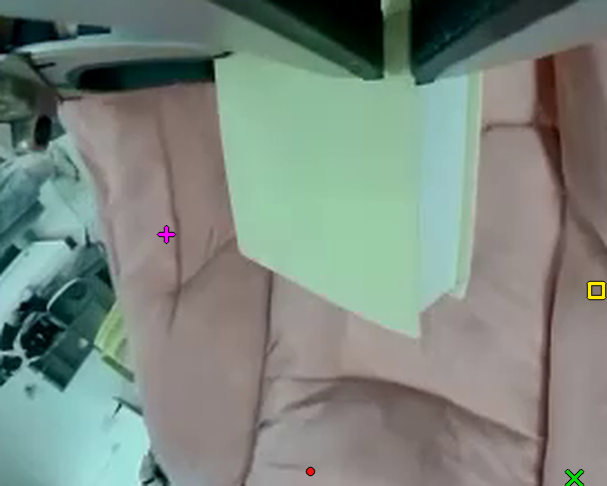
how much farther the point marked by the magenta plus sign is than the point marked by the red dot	2.3 in
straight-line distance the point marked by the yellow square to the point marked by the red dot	13.5 in
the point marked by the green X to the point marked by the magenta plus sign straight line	18.0 in
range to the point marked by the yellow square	7.0 in
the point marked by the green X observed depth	6.5 in
